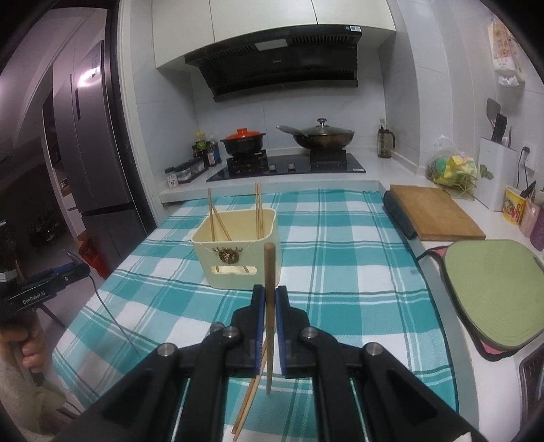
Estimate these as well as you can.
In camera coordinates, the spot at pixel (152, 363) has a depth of 1.9 inches.
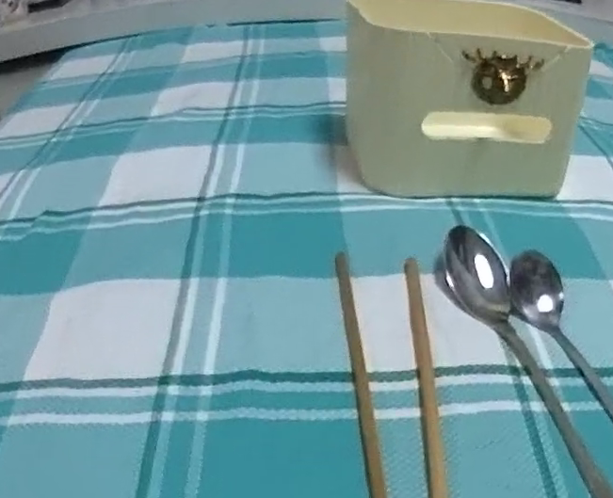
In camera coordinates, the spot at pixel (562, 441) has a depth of 9.4 inches.
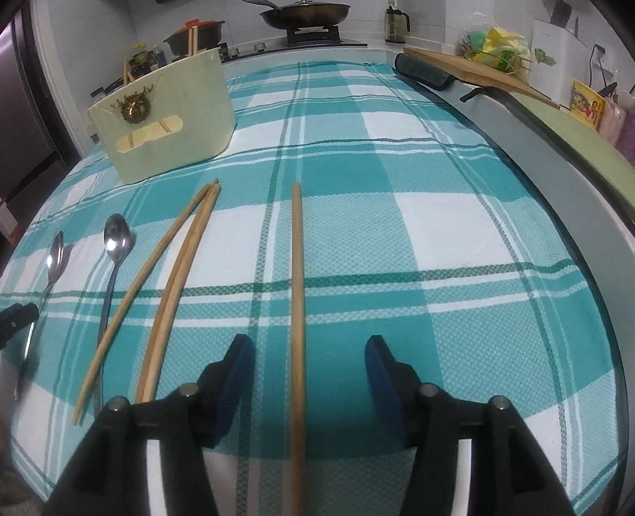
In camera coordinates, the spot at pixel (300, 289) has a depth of 5.7 inches.
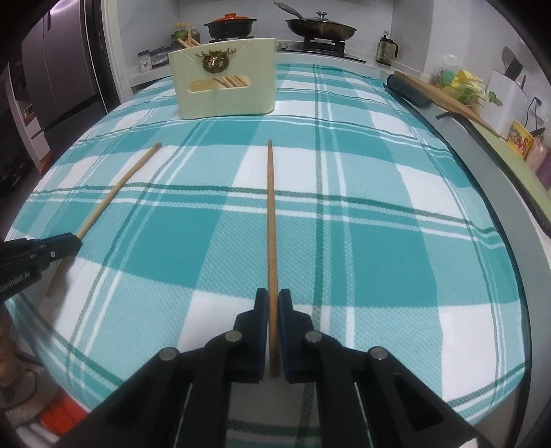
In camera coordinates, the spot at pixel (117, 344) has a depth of 4.0 inches.
